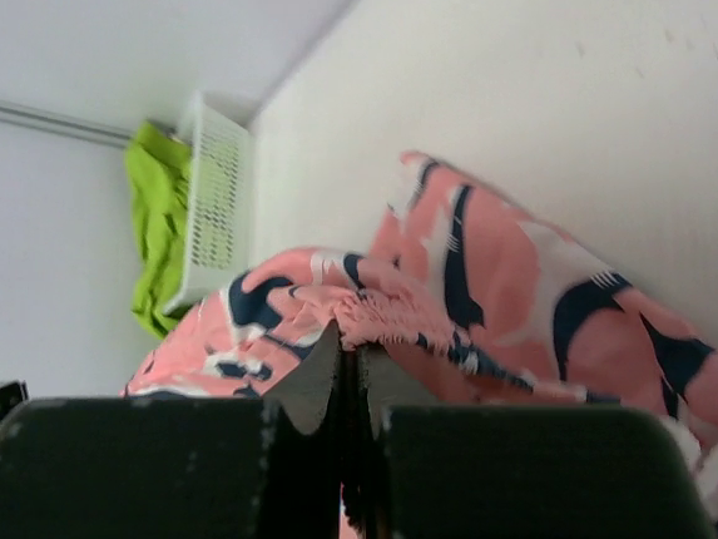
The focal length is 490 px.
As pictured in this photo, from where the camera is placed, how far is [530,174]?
322 mm

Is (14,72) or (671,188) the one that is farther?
(14,72)

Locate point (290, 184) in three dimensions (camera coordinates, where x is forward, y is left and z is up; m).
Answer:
(0.647, 0.097, 0.115)

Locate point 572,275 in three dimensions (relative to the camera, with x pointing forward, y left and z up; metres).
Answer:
(0.273, -0.117, -0.003)

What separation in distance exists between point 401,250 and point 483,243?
99mm

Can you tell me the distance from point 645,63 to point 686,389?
0.577 ft

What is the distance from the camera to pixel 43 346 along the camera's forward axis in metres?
0.86

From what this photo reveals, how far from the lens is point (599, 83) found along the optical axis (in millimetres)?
291

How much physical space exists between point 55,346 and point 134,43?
0.56m

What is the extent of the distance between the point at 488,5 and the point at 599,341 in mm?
279

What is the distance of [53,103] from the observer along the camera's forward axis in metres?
0.81

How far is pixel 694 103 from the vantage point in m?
0.24

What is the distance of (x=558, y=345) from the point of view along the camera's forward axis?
0.27 meters

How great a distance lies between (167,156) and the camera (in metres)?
0.83

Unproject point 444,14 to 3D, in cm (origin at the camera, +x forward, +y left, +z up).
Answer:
(42.6, -7.4, 22.8)

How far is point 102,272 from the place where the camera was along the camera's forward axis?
92.8 centimetres

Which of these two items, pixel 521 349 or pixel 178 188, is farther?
pixel 178 188

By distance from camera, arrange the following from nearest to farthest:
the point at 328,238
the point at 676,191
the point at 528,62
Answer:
the point at 676,191 < the point at 528,62 < the point at 328,238

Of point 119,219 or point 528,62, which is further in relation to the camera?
point 119,219

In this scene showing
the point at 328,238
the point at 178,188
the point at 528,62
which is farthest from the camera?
the point at 178,188

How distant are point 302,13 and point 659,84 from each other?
45.3cm

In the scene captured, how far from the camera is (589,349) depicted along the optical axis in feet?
0.85

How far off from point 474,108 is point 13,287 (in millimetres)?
859
